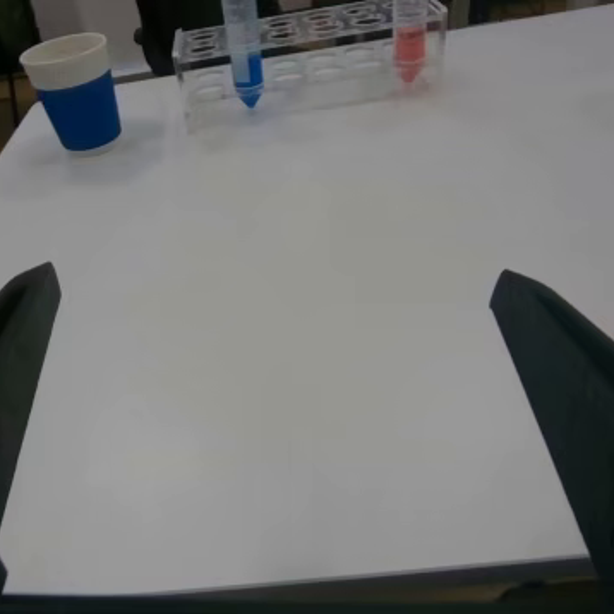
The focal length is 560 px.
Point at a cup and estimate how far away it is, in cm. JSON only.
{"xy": [67, 66], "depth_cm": 45.7}
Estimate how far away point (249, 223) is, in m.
0.40
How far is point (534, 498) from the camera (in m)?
0.23
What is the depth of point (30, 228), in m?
0.44
